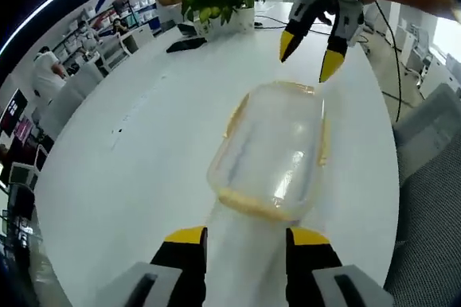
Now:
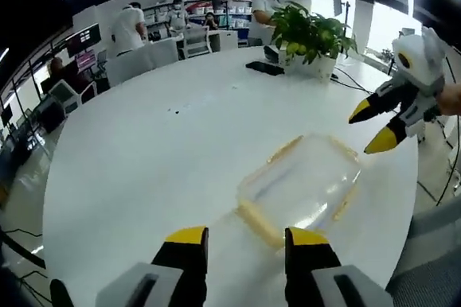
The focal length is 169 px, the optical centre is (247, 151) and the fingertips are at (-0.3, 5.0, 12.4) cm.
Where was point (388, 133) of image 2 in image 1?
[332, 54]
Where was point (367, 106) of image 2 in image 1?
[291, 37]
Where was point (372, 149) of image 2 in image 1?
[325, 76]
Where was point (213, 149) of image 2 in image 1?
[168, 147]
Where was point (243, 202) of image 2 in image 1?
[221, 191]
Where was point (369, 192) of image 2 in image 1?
[340, 118]
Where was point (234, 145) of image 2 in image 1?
[186, 133]
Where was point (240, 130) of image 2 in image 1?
[185, 115]
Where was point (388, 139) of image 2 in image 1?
[335, 60]
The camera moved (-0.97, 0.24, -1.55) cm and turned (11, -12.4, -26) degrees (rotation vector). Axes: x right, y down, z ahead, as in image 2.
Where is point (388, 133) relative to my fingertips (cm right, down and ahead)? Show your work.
Match in image 1: (332, 54)
Lens distortion: too large to triangulate
Depth ≈ 15.7 cm
Right of the camera ≈ 17.7 cm
Down from the camera ≈ -2.3 cm
Offset = (right, down, depth) - fingertips = (17.7, -2.3, 15.7) - (-0.3, 5.0, 12.4) = (18.0, -7.3, 3.3) cm
If I closed now, would that point be between the fingertips? no
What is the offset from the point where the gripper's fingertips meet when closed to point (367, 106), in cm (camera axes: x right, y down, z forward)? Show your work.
Match in image 1: (291, 37)
Lens distortion: too large to triangulate
Depth ≈ 20.6 cm
Right of the camera ≈ 18.5 cm
Down from the camera ≈ -7.0 cm
Offset = (right, down, depth) - fingertips = (18.5, -7.0, 20.6) - (-0.3, 5.0, 12.4) = (18.8, -12.0, 8.2) cm
If I closed now, would that point be between the fingertips? no
